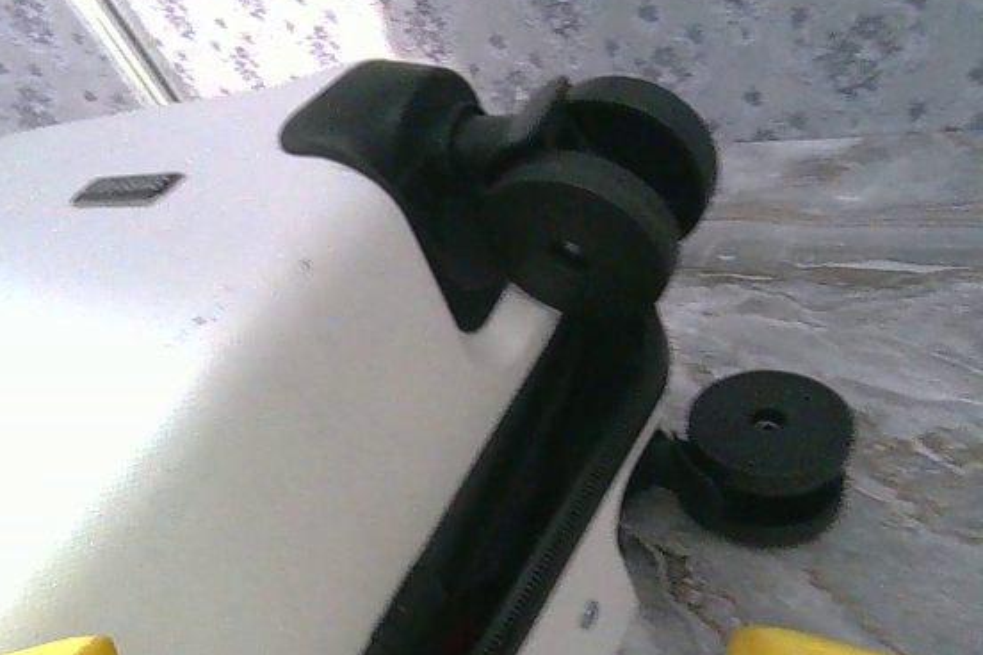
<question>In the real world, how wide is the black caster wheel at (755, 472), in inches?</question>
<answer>2.4 inches</answer>
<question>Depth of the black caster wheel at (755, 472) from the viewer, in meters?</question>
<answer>0.243 meters</answer>
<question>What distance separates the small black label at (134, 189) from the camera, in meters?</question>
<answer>0.213 meters</answer>
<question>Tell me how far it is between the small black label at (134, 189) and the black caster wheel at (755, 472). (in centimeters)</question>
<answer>22.7 centimeters</answer>
